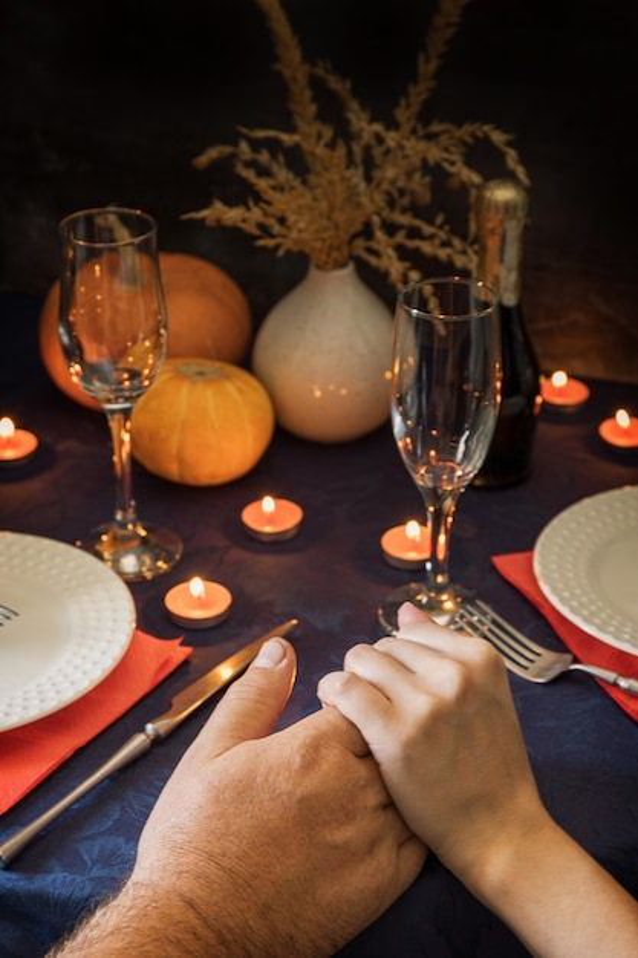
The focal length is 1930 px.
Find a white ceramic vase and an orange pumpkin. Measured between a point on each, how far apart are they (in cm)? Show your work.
White ceramic vase: at (328, 357), depth ≈ 129.0 cm
Orange pumpkin: at (187, 312), depth ≈ 137.2 cm
Difference across the image ≈ 10.6 cm
Depth difference = 137.2 - 129.0 = 8.2 cm
Straight-line distance = √(difference across the image² + depth difference²) = √(10.6² + 8.2²) = 13.4 cm
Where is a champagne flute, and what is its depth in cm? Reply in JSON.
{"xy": [115, 360], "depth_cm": 114.4}
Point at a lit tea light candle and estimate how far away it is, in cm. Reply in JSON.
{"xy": [198, 603], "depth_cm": 113.2}
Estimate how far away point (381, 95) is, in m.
1.43
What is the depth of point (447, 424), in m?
1.07
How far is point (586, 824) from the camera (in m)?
0.99
